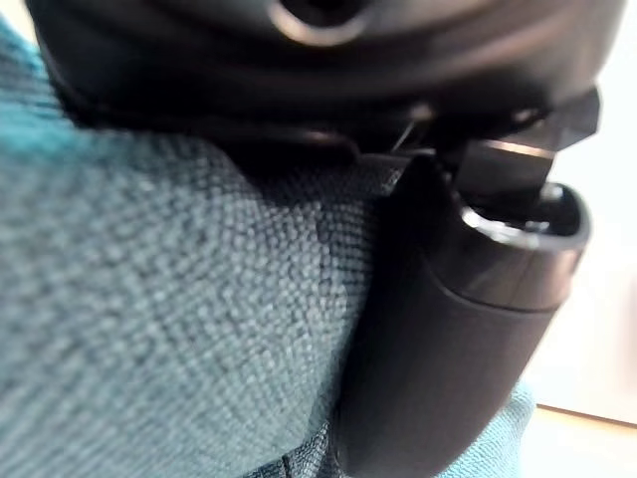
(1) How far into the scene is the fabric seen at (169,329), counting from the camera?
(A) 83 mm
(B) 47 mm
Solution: B
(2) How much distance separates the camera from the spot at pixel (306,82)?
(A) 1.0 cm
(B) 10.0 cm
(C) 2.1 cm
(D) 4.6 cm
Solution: D
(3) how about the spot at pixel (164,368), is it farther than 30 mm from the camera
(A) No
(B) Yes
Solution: B
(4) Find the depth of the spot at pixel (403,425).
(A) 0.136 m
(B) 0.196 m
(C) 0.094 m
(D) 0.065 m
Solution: D
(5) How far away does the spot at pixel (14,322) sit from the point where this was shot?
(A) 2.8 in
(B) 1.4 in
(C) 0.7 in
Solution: B
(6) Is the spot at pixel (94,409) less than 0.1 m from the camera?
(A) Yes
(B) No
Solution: A
